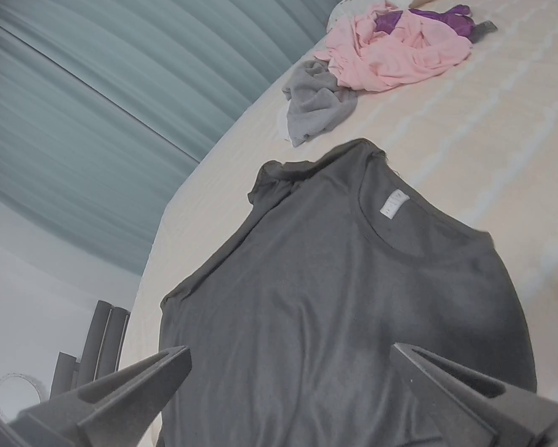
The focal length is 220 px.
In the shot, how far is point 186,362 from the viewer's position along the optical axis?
0.083m

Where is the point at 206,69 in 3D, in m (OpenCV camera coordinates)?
(-0.475, -1.007, 1.237)

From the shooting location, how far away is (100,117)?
4.070 ft

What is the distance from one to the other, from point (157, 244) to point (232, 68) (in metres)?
1.188

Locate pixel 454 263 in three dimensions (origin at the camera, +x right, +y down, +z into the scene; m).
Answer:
(0.142, 0.030, 0.144)

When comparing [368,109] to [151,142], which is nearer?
[368,109]

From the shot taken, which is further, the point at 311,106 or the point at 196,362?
the point at 311,106

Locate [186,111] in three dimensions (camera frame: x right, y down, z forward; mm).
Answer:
(-646, -789, 1380)

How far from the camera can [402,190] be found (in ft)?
0.709

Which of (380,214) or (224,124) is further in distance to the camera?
(224,124)

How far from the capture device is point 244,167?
2.040 feet

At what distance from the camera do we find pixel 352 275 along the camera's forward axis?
20.7cm

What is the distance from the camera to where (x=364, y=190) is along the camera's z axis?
25.5 cm

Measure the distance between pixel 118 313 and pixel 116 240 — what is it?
76.7 centimetres

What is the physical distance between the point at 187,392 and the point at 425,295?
38.0cm

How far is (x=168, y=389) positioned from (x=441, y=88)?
1.380ft

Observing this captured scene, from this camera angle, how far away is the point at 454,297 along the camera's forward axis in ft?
0.432

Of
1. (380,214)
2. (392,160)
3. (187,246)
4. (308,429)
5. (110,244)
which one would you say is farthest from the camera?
(110,244)

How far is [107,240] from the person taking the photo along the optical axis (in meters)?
1.907

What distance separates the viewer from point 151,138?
4.721ft

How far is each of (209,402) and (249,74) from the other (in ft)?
5.377

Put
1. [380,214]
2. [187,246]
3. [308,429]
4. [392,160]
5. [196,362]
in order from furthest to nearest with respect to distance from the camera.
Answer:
[187,246], [196,362], [392,160], [380,214], [308,429]

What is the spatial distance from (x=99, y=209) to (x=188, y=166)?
3.256ft
